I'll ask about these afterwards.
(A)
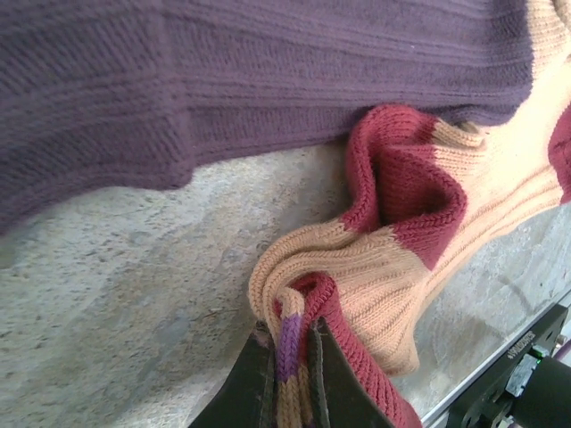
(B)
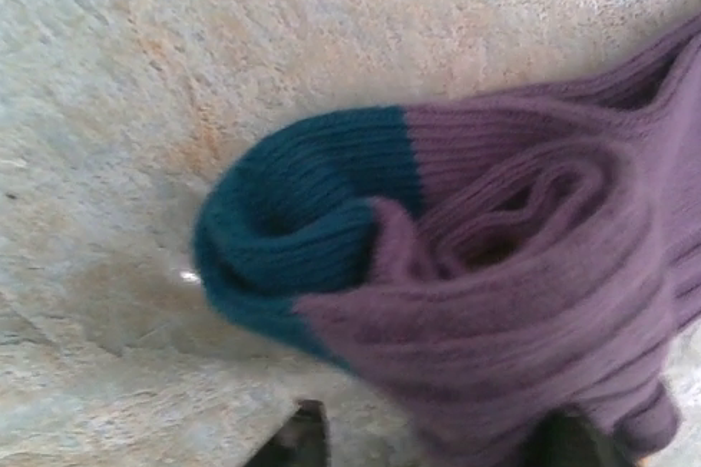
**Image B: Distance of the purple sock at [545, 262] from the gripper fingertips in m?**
around 0.036 metres

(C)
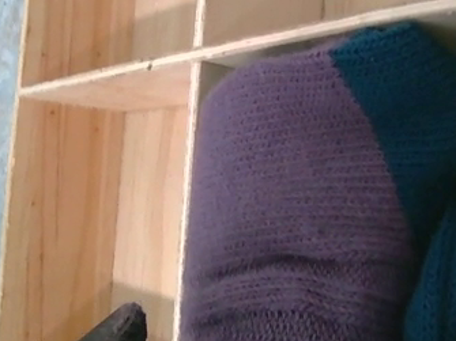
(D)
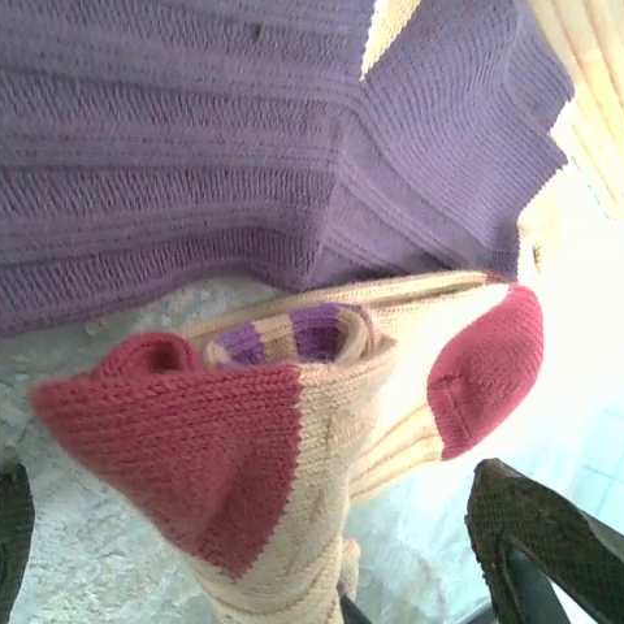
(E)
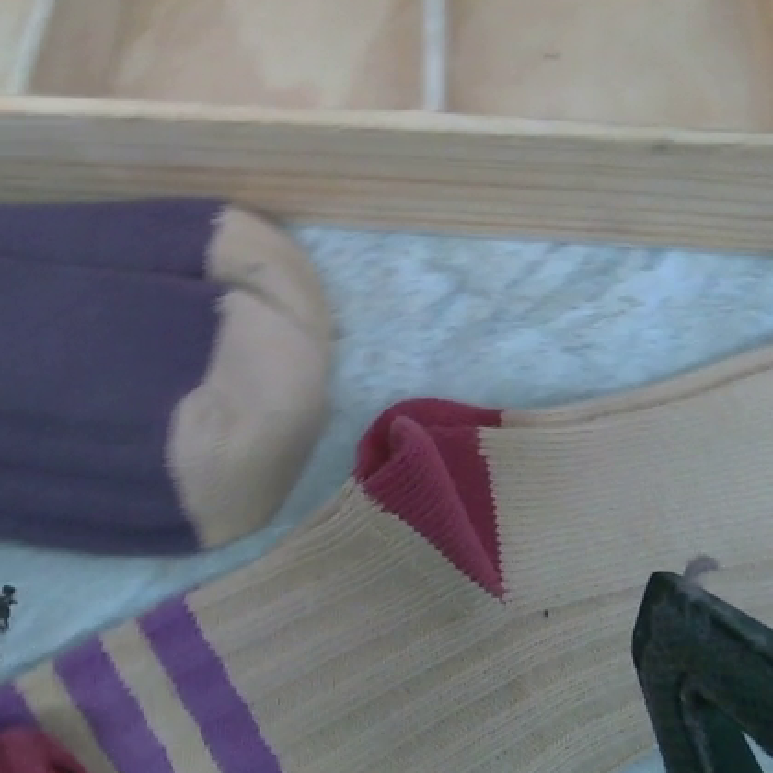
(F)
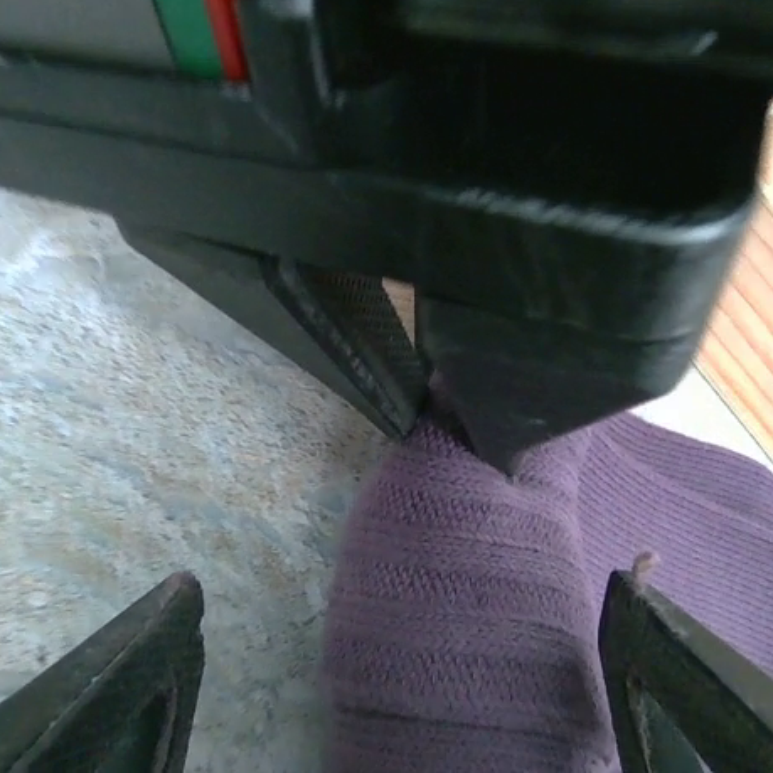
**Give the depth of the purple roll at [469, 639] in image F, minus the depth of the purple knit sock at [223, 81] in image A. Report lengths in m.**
0.029 metres

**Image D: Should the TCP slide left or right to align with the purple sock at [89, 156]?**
left

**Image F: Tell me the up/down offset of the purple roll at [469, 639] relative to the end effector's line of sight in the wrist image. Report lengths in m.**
down 0.003 metres

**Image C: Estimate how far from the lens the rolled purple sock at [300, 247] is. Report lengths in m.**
around 0.090 metres

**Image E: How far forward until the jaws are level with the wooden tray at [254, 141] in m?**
around 0.124 metres

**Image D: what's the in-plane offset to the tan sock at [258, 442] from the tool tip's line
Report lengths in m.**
right 0.001 metres / up 0.017 metres

